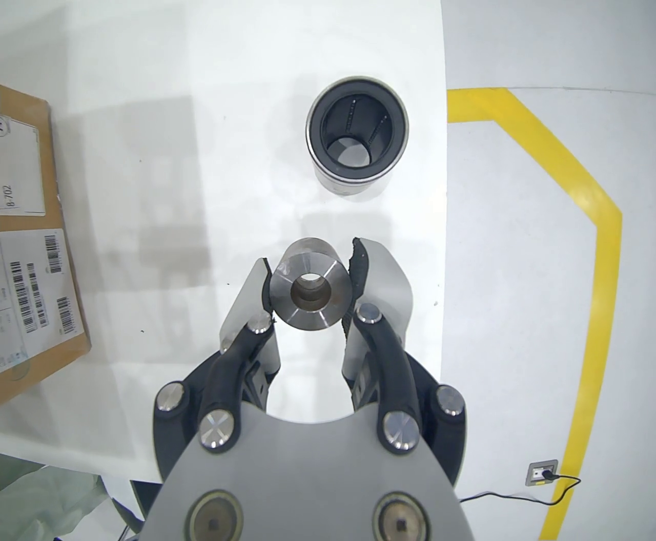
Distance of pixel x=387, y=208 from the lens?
The depth of pixel x=387, y=208 is 18.9 centimetres.
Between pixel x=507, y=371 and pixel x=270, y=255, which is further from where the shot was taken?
Between pixel x=270, y=255 and pixel x=507, y=371, the greater distance from the camera belongs to pixel x=507, y=371.
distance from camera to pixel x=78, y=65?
The distance between the lens and pixel x=78, y=65 is 18.6 centimetres.
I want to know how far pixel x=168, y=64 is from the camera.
Pixel x=168, y=64 sits 18.2 centimetres from the camera.
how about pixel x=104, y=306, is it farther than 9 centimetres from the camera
yes
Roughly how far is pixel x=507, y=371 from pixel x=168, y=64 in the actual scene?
Straight-line distance, pixel x=507, y=371 to pixel x=168, y=64: 110.5 centimetres.
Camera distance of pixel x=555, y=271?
Measured from the camera, pixel x=555, y=271 is 71.6 centimetres away.
